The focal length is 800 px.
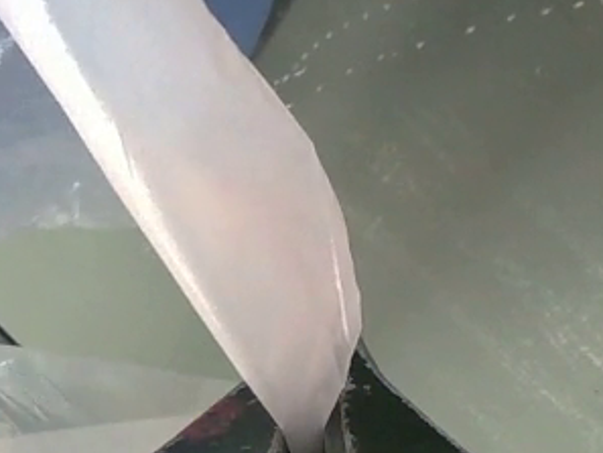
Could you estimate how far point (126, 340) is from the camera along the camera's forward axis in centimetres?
39.8

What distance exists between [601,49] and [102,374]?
0.917 ft

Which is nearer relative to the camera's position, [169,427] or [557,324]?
[557,324]

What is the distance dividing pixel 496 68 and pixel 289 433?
241 millimetres

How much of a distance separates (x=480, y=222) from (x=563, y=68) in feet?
0.224

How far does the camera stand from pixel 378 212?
1.099 feet

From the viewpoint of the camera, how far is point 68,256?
401 millimetres

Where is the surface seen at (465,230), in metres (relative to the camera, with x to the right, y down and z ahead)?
(0.067, 0.002, 0.322)

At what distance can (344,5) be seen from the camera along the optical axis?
1.061 feet

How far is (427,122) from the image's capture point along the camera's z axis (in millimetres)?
319

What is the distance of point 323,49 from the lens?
1.084 ft

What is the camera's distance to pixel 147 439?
40.0 centimetres

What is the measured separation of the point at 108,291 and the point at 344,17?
0.583 ft

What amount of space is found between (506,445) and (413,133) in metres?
0.137

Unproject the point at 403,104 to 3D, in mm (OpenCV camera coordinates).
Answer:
(41, -49, 322)

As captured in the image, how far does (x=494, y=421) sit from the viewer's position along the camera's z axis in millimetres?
332

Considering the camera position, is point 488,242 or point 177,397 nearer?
point 488,242

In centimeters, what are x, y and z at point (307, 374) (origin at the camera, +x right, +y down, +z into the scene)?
(0.1, 2.0, 11.0)

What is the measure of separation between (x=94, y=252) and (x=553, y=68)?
0.760ft

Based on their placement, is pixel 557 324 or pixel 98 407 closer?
pixel 557 324

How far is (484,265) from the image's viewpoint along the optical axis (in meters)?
0.322
